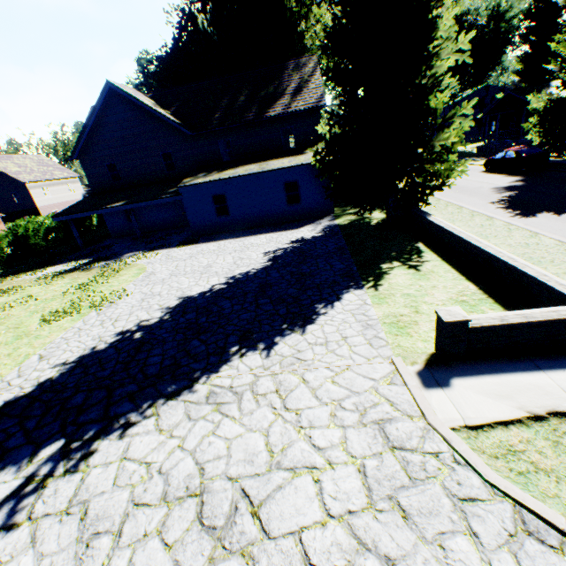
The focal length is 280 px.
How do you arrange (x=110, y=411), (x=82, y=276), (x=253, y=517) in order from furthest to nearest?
(x=82, y=276)
(x=110, y=411)
(x=253, y=517)

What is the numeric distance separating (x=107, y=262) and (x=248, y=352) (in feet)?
49.8

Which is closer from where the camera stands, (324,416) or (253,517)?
(253,517)

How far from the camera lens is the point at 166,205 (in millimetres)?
24859

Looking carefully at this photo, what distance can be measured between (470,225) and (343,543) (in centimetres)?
1272

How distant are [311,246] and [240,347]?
7672 millimetres

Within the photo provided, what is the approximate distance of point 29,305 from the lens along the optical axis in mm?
12664

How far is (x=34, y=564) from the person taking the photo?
138 inches

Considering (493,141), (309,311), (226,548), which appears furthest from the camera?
(493,141)

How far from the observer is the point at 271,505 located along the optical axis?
3664 mm

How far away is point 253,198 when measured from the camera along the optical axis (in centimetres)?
1917

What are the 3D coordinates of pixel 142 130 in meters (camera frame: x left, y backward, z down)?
(11.14, -22.48, -12.12)

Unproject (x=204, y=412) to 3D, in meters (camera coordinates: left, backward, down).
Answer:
(1.46, -5.27, 2.41)

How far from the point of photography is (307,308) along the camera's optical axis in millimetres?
8219

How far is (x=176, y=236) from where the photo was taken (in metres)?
21.4

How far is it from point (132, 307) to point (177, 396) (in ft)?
19.6

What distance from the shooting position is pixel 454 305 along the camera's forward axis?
709cm

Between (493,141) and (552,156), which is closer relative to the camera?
(552,156)

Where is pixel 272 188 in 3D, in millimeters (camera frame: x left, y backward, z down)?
(676, -18812, -6261)

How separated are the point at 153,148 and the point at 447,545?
27172 mm

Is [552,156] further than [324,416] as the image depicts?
Yes

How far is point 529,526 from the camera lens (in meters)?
3.06

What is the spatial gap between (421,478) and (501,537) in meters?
0.86
